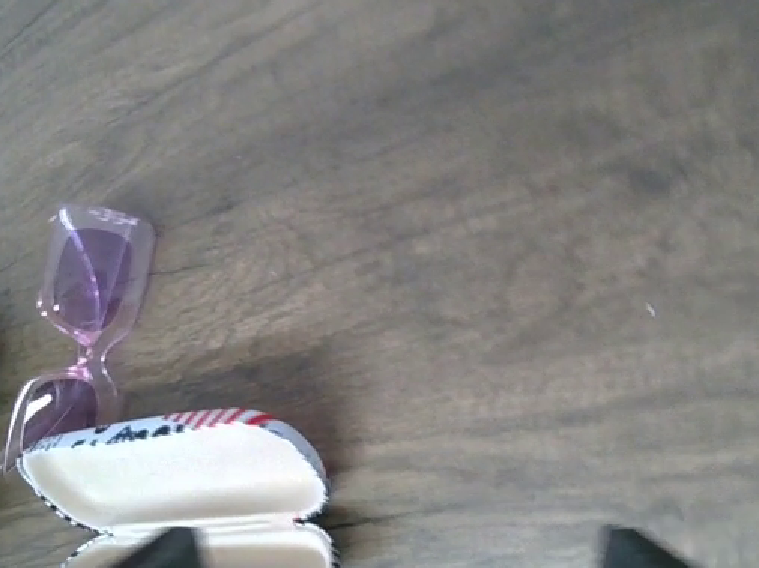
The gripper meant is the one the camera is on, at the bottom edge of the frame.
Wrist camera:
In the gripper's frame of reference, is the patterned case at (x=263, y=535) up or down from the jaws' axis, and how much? down 11.0 cm
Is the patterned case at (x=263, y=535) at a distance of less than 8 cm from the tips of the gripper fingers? no
